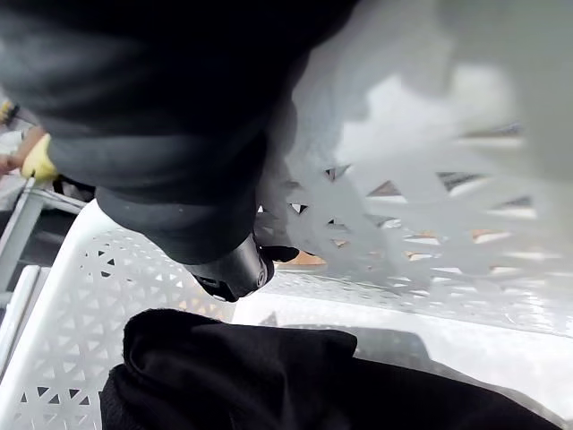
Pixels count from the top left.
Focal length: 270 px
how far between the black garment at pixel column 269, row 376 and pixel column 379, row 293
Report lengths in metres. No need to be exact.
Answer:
The Euclidean distance from the black garment at pixel column 269, row 376 to pixel column 379, row 293 measures 0.09 metres.
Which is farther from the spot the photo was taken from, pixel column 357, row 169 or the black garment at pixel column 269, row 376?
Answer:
Between pixel column 357, row 169 and the black garment at pixel column 269, row 376, the more distant from the lens is the black garment at pixel column 269, row 376.
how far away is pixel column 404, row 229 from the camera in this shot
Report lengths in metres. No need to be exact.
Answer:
Pixel column 404, row 229 lies at roughly 0.09 metres from the camera.
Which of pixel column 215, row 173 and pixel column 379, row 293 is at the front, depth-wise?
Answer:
Between pixel column 215, row 173 and pixel column 379, row 293, the one more in the foreground is pixel column 215, row 173.
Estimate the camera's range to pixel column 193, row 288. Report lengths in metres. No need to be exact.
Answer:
Along the camera's viewing axis, pixel column 193, row 288 is 0.26 metres out.
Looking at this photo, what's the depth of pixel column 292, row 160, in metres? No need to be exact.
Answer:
Judging by eye, pixel column 292, row 160 is 0.07 metres from the camera.
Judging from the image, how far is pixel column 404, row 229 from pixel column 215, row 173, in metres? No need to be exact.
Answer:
The 3D distance between pixel column 404, row 229 and pixel column 215, row 173 comes to 0.06 metres.
